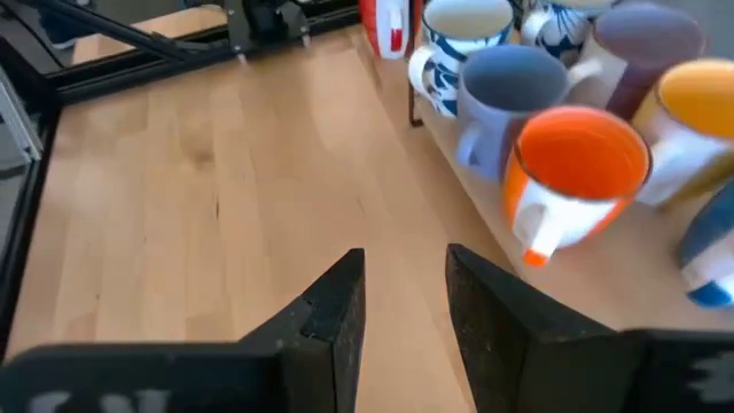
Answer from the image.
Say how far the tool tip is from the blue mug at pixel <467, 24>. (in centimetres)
30.9

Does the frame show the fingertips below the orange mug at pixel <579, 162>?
Yes

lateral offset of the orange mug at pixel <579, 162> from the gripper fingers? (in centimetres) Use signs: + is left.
-15.4

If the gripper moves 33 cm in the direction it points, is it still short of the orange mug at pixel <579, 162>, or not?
No

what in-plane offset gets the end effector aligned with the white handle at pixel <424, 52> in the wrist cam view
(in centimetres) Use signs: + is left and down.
[-4.2, -6.8]

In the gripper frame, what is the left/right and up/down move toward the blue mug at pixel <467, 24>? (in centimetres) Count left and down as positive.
[-8.1, -9.2]

